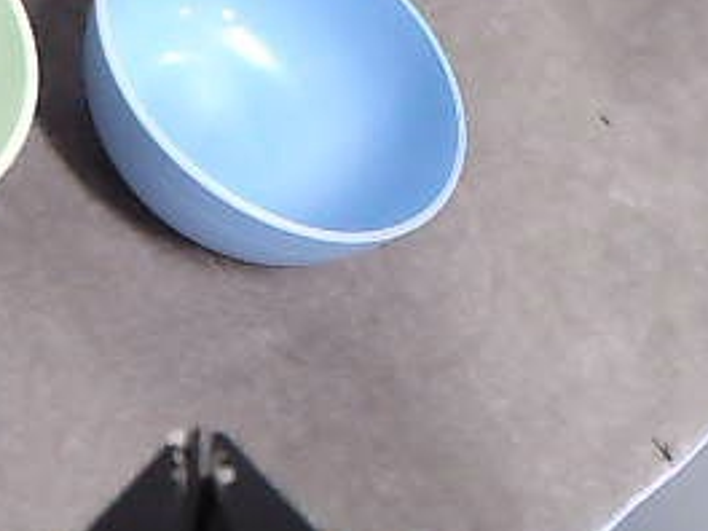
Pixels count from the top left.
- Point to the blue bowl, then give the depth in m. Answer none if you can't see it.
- [280, 113], 0.445 m
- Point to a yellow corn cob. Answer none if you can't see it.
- none
